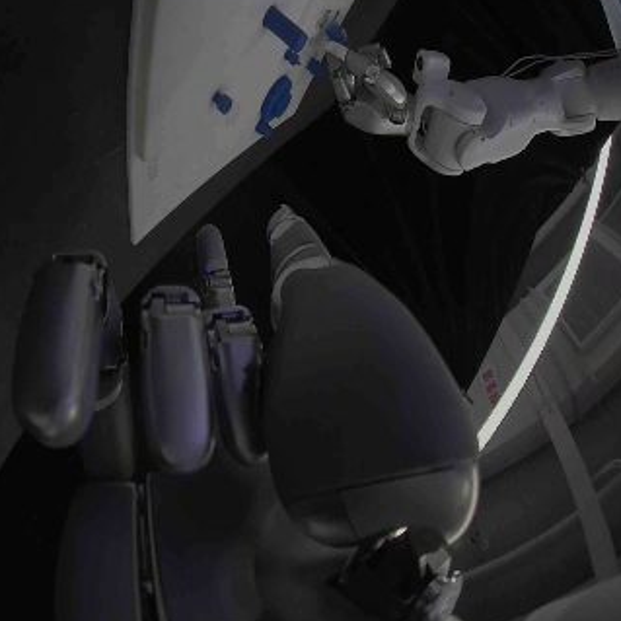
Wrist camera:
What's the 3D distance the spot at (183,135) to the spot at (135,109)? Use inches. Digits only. 2.1
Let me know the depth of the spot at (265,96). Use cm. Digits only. 30.0
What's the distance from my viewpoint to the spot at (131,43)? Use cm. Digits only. 9.5
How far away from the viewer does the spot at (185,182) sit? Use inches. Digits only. 10.3
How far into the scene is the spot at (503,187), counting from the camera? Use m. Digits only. 0.943
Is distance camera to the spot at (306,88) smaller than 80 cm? Yep.
